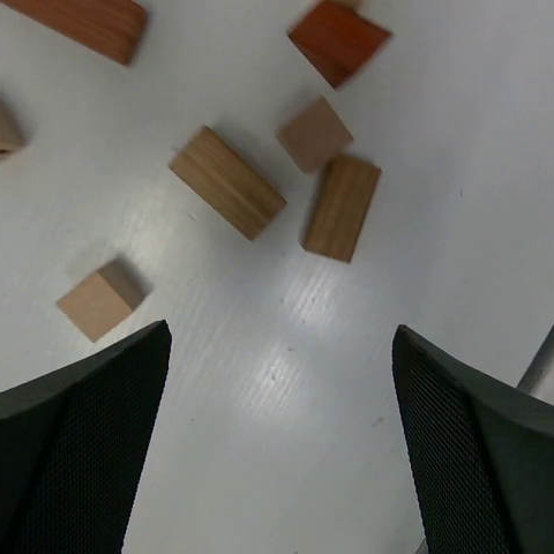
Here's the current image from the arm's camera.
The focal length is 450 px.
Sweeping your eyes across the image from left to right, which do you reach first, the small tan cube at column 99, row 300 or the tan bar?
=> the small tan cube
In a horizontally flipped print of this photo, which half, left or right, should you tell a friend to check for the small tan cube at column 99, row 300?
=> right
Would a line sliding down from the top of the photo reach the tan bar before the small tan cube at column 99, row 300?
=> yes
